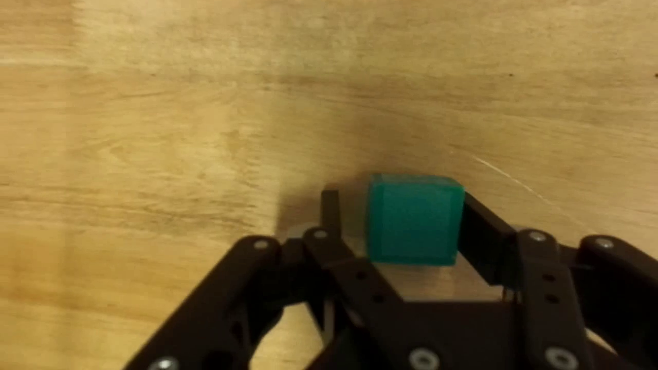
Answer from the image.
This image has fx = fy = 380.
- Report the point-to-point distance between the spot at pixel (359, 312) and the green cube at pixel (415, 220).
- 67 mm.
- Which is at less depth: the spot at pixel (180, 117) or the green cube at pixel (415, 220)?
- The green cube at pixel (415, 220).
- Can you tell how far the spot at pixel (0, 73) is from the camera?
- 173 mm.
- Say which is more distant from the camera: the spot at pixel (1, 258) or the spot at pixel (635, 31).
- The spot at pixel (1, 258).
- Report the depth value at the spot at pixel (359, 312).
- 82 mm.
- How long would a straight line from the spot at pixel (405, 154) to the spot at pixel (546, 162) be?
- 59 mm.
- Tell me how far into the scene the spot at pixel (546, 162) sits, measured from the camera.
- 159 mm.
